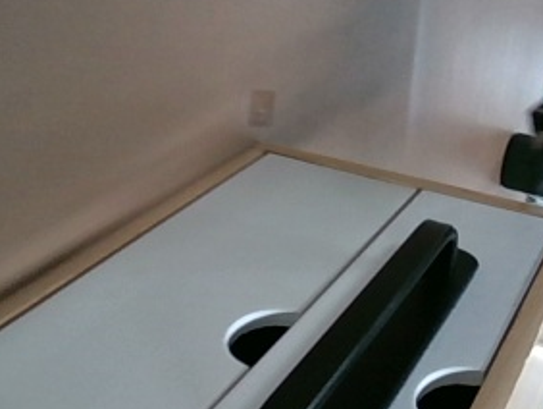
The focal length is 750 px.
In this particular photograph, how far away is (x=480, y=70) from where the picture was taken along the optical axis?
37.40 inches

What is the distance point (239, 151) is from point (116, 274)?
144mm

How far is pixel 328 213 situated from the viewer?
0.400 metres

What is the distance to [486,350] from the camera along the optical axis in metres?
0.292

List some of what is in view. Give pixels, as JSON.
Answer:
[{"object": "handle", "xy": [337, 398]}]

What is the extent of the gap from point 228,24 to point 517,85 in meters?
0.870

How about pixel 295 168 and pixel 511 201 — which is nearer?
pixel 511 201

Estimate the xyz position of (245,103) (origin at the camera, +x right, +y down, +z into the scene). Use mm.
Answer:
(-15, -61, 461)

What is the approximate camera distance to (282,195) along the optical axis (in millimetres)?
420

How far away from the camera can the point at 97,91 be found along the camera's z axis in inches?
13.61

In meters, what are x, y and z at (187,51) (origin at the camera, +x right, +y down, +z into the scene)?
(-0.042, -0.079, 0.398)

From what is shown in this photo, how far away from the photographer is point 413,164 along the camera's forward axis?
0.791 meters

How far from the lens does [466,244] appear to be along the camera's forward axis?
369 mm

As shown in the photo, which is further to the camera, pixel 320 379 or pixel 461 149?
pixel 461 149

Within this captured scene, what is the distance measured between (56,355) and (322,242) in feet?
0.455

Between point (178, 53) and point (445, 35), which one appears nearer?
point (178, 53)

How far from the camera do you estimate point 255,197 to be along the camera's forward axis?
0.417m

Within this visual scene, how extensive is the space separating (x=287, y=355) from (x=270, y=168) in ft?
0.579
